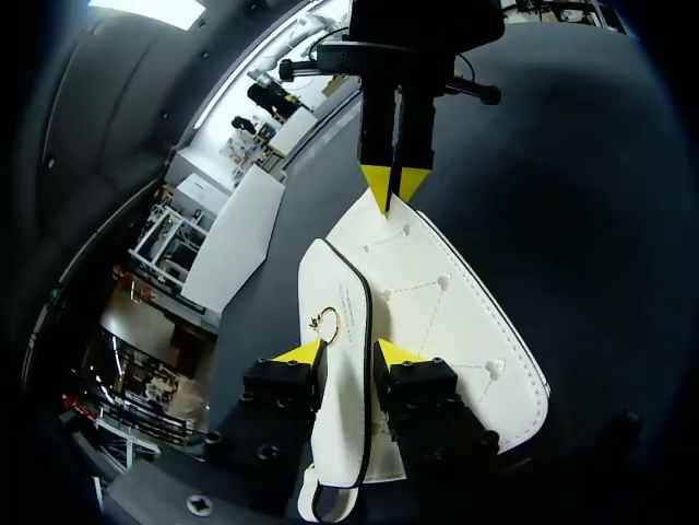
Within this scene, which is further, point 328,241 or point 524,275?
point 328,241

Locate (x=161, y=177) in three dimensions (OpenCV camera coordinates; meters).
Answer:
(-4.293, -1.896, 3.720)

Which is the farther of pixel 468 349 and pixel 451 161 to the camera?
pixel 451 161

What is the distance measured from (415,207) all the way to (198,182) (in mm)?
5310

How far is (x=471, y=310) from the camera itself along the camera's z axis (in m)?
0.09

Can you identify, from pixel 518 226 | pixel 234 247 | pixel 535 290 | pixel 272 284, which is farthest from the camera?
pixel 234 247

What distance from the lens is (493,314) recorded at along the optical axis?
80 mm

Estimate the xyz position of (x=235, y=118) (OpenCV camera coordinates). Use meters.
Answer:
(-2.395, -2.989, 3.767)

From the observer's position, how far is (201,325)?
108.12 inches

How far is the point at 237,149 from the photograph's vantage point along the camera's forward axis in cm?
443.8

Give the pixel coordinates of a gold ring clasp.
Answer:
(326, 323)

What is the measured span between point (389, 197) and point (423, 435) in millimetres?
146

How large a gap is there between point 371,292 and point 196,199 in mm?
4860

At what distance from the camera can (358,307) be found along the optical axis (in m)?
0.14

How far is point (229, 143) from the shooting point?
14.158 ft

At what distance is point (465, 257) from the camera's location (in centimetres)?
16.2

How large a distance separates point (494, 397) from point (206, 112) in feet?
19.29

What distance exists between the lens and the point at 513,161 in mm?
159
